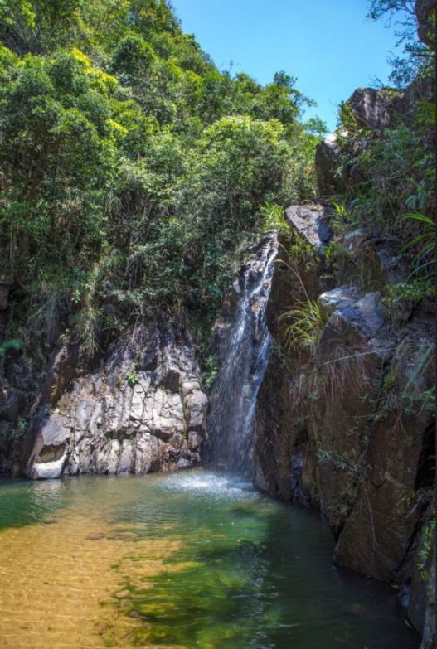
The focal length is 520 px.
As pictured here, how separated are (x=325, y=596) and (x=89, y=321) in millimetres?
9365

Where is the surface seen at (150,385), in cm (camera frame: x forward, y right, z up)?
(1223, -159, -142)

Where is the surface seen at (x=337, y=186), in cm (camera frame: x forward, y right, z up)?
(816, 185, 215)

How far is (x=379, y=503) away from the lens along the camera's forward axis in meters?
4.68

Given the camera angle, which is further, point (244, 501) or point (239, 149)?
point (239, 149)

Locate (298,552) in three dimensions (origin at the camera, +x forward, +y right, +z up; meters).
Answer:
(5.77, 0.88, -2.51)

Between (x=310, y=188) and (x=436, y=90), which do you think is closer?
(x=436, y=90)

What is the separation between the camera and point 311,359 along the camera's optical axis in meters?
6.01

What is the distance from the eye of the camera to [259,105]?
64.1 feet

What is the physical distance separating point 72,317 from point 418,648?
35.0ft

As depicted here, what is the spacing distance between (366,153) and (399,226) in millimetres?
1370

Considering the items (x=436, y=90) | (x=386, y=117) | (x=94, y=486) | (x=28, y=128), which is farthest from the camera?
(x=28, y=128)

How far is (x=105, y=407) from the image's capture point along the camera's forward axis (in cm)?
1195

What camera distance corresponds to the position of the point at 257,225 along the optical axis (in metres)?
14.0

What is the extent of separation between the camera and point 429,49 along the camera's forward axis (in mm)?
4109

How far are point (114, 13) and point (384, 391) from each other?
980 inches

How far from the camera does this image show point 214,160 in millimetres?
14289

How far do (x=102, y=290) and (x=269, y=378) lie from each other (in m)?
6.62

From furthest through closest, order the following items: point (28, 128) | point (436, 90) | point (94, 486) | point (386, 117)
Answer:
point (28, 128), point (94, 486), point (386, 117), point (436, 90)

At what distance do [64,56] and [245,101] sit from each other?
9404 mm

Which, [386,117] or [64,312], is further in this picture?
[64,312]

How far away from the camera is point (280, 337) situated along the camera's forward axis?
8.19 m

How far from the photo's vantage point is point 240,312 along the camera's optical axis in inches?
483
